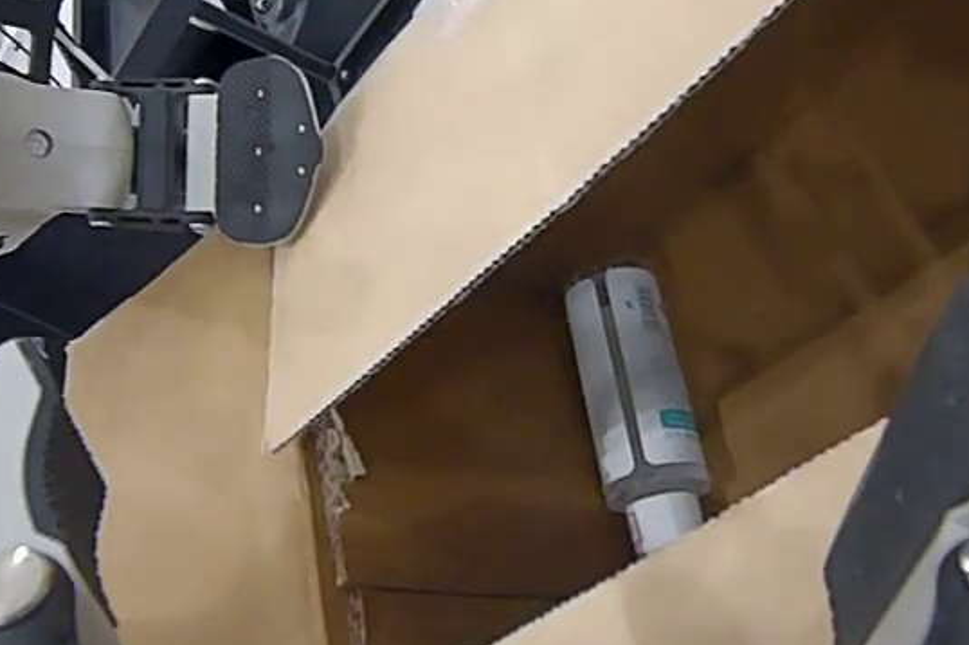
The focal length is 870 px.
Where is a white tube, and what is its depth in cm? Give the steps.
Position in the image: (631, 418)
Edges: (588, 421), (687, 395)
Apparent span = sqrt((687 - 588)^2 + (421 - 395)^2) = 102 px
True span ≈ 3.7 cm
Distance from the camera = focal length * true span / apparent span = 870 * 3.7 / 102 = 31.6 cm
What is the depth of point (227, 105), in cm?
27.5
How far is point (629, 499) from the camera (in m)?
0.31
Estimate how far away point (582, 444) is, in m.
0.33
